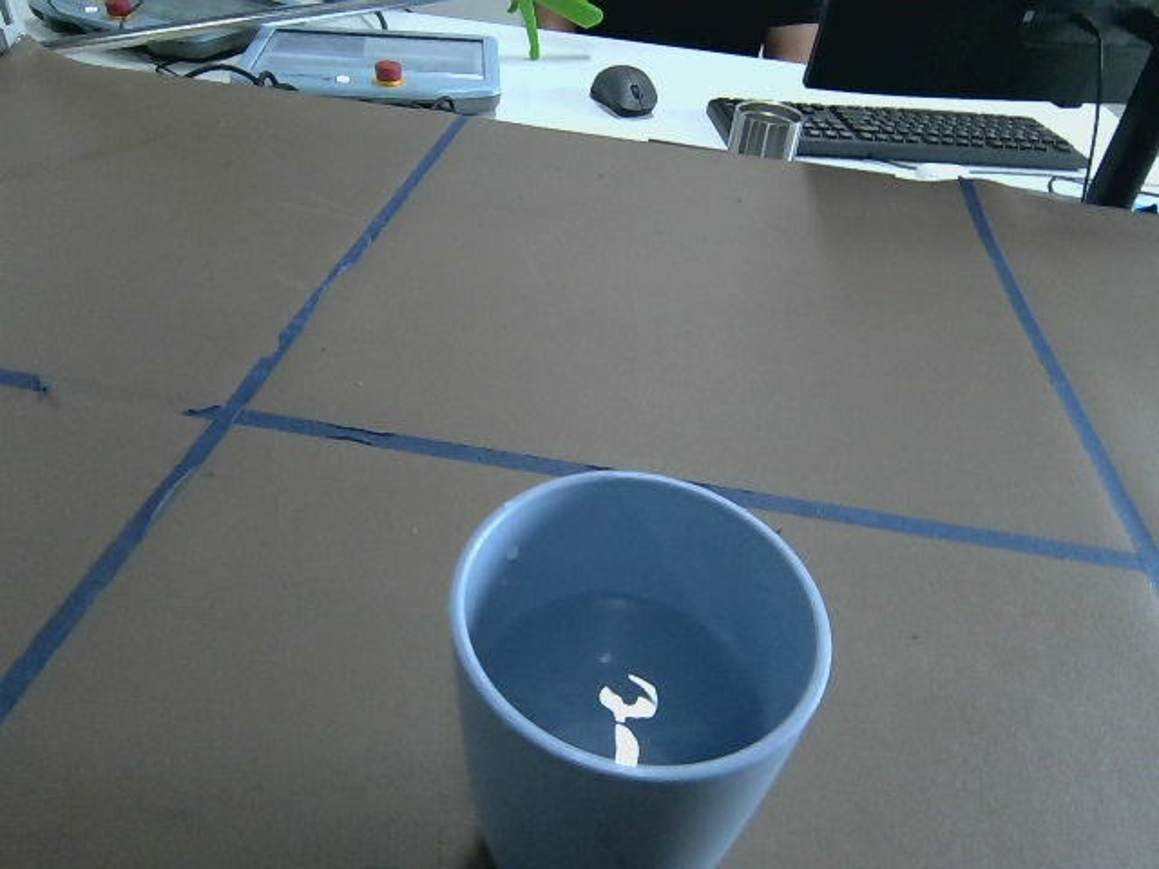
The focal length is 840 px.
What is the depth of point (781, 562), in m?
0.186
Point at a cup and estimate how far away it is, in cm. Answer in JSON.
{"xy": [641, 629], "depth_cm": 22.3}
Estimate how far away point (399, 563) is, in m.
0.310
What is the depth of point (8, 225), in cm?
47.9
